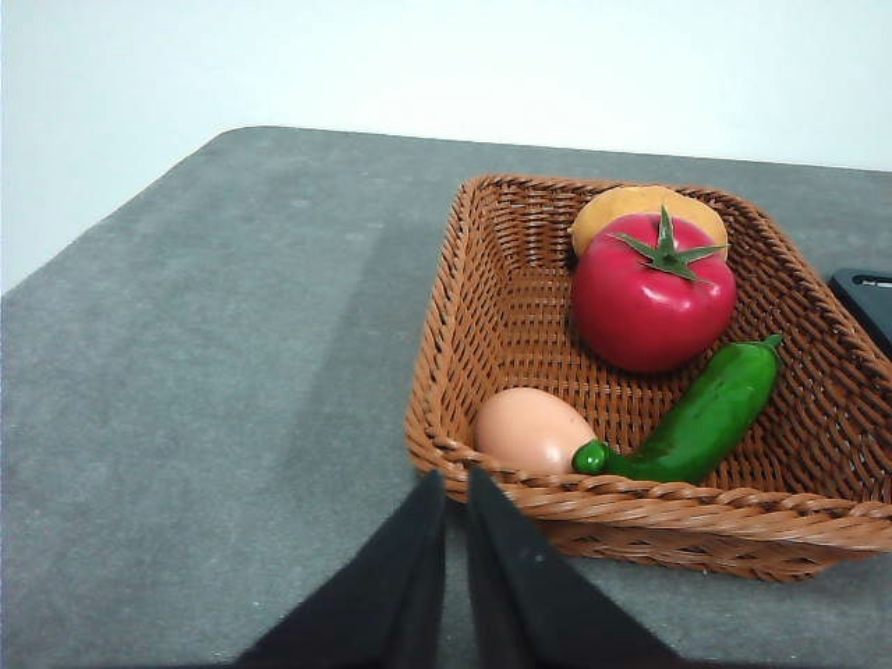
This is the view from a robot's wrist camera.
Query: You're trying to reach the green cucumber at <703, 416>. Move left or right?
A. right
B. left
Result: A.
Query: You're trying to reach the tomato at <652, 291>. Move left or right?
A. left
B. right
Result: B.
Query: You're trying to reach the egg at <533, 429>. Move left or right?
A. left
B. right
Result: B.
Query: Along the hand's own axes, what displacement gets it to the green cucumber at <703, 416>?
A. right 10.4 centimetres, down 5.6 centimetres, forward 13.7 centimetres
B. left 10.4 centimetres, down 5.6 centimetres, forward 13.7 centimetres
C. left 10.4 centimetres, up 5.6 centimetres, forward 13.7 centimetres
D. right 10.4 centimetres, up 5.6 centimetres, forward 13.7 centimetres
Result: A.
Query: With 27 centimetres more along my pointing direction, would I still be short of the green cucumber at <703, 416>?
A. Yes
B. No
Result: B.
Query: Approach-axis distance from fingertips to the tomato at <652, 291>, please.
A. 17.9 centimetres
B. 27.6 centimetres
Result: A.
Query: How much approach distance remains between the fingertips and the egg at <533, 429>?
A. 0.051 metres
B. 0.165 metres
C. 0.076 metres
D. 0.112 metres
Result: D.
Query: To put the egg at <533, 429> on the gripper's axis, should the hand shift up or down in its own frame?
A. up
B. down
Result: B.
